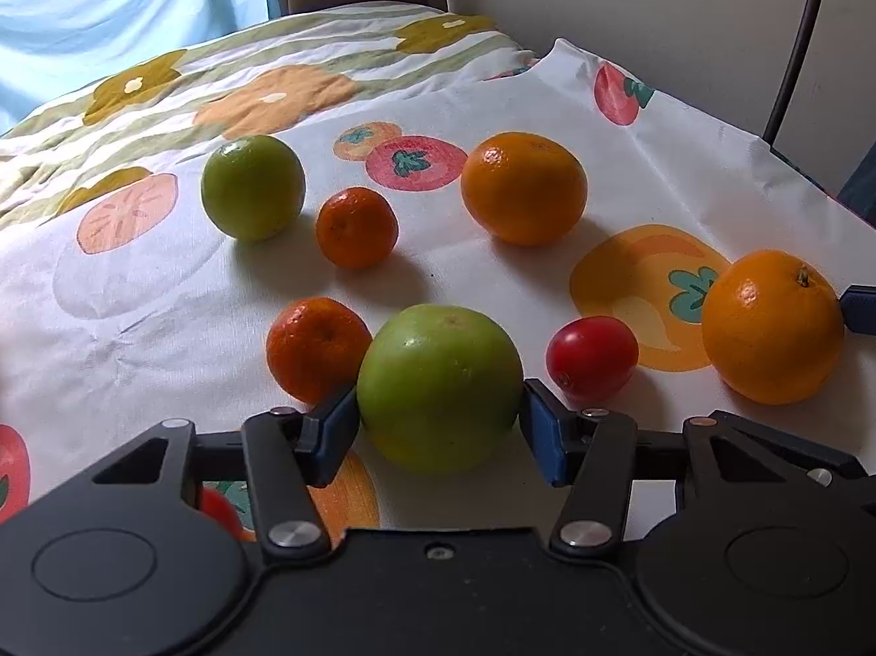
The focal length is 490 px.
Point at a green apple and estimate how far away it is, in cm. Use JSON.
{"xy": [439, 385], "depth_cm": 12.4}
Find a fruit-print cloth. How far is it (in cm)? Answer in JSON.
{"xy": [139, 324], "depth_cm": 20.6}
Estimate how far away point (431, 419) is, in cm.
12.4
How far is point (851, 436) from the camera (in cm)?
13.9
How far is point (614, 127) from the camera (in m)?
0.304
